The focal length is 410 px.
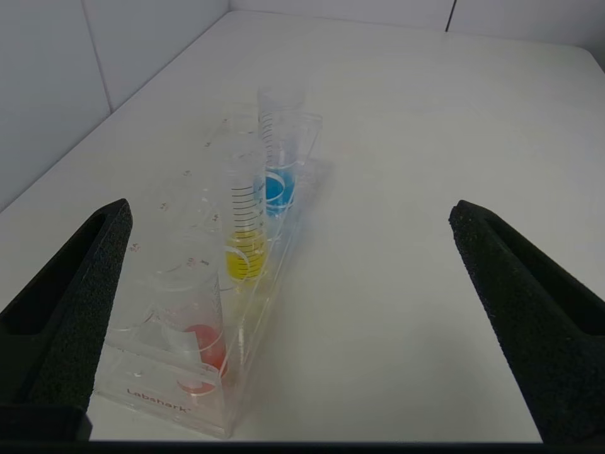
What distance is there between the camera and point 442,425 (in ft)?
0.817

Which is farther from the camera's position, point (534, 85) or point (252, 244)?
point (534, 85)

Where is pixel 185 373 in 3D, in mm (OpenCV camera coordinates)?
(-61, 76, 206)

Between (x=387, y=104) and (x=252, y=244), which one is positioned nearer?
(x=252, y=244)

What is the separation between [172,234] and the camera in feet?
1.100

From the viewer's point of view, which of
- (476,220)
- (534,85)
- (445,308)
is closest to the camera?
(476,220)

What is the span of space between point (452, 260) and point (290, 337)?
15.1 centimetres

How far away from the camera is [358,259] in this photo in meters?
0.334

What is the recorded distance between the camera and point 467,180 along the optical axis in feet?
1.375

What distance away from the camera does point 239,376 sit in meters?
0.256

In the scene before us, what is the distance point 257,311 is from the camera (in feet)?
0.951

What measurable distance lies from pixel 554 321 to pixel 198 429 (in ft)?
0.674

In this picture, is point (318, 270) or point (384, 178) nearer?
point (318, 270)

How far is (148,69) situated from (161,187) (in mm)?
235

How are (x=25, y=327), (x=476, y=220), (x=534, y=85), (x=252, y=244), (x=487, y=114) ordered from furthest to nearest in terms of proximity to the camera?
(x=534, y=85)
(x=487, y=114)
(x=252, y=244)
(x=476, y=220)
(x=25, y=327)

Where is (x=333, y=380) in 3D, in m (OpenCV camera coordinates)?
(0.019, 0.097, 0.261)

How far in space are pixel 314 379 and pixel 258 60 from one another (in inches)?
18.64

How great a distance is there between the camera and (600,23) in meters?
0.658

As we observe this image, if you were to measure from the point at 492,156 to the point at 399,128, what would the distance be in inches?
3.96

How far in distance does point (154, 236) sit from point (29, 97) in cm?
17.7

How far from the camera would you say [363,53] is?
621mm

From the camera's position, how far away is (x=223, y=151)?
1.393 feet

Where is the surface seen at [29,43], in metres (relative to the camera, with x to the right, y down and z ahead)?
(-0.239, -0.162, 0.330)
